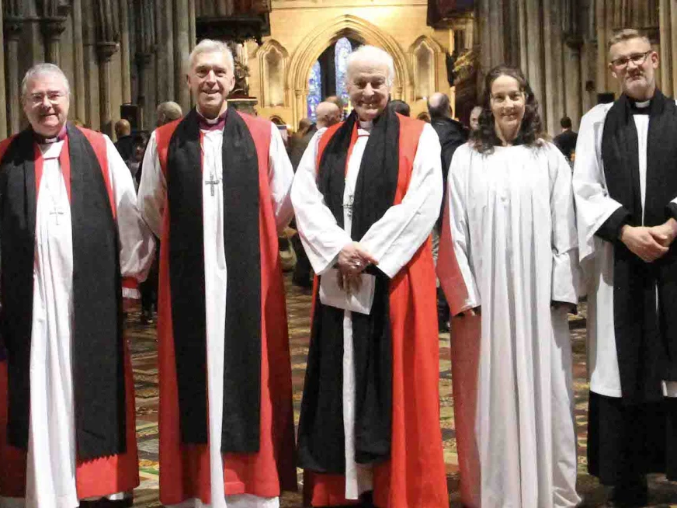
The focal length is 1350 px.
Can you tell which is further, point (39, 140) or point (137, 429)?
point (137, 429)

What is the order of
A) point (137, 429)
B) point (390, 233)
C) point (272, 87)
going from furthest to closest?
1. point (272, 87)
2. point (137, 429)
3. point (390, 233)

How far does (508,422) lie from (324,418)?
677 millimetres

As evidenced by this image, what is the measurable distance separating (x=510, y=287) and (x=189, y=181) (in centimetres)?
126

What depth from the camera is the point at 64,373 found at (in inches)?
197

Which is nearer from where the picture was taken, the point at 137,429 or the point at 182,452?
the point at 182,452

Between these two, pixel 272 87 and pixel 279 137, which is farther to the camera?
pixel 272 87

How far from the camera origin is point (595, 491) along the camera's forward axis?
559 cm

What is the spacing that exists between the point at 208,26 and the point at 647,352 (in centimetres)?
1732

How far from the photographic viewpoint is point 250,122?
520 centimetres

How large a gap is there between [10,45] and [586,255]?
12.9 m

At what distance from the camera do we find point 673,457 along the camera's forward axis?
523 cm

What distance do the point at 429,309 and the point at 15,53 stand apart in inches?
506

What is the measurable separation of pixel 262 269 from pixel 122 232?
59 centimetres

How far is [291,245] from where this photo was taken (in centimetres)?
1738

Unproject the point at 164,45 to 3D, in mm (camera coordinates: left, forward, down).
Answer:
(3156, 24350, -3778)

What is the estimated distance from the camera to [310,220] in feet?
16.4

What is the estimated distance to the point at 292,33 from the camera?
44.9m

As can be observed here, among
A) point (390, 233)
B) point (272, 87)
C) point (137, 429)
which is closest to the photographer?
point (390, 233)

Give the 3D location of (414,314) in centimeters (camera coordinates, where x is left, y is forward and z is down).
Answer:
(-28, 501, 22)

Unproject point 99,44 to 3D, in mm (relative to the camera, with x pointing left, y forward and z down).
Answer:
(3737, 21001, -3279)

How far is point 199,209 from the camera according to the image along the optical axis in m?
5.08

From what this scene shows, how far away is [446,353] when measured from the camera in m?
10.1
